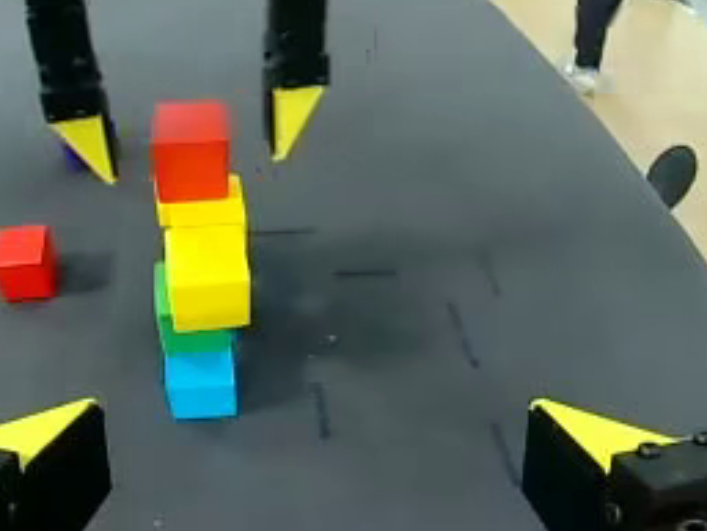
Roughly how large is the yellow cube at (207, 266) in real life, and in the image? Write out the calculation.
Actual size ≈ 3.8 cm
Opposite edges: (205, 230), (211, 329)
Apparent size = sqrt((211 - 205)^2 + (329 - 230)^2) = 99 px
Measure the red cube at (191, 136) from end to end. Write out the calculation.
Actual size ≈ 3.9 cm
Opposite edges: (191, 103), (191, 199)
Apparent size = 199 - 103 = 96 px
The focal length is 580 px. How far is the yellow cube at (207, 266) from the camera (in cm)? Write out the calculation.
Depth = focal length * actual size / apparent size = 580 * 3.8 / 99 = 22.3 cm
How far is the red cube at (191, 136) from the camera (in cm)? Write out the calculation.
Depth = focal length * actual size / apparent size = 580 * 3.9 / 96 = 23.6 cm
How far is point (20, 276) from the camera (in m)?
0.278
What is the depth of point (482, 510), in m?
0.229
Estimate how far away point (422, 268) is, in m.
0.342
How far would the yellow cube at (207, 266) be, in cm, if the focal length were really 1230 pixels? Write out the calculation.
Depth = focal length * actual size / apparent size = 1230 * 3.8 / 99 = 47.2 cm
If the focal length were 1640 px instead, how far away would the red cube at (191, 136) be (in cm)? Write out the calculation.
Depth = focal length * actual size / apparent size = 1640 * 3.9 / 96 = 66.6 cm
